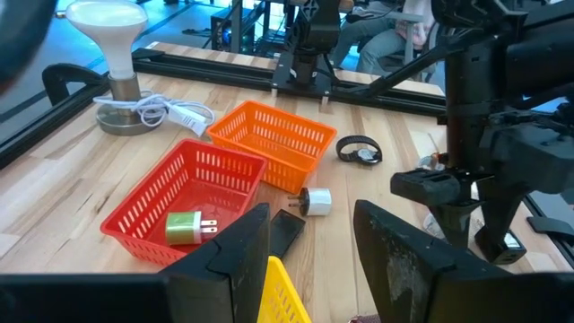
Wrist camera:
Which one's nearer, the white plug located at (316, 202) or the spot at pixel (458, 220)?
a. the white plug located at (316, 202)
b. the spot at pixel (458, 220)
b

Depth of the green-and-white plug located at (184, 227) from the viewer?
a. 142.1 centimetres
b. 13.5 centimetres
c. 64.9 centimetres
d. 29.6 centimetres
d

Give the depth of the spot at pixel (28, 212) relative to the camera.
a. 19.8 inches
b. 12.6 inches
b

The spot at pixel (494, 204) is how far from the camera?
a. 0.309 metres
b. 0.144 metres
a

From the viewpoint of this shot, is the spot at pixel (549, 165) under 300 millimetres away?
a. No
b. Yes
b

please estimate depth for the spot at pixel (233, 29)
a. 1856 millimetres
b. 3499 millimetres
a

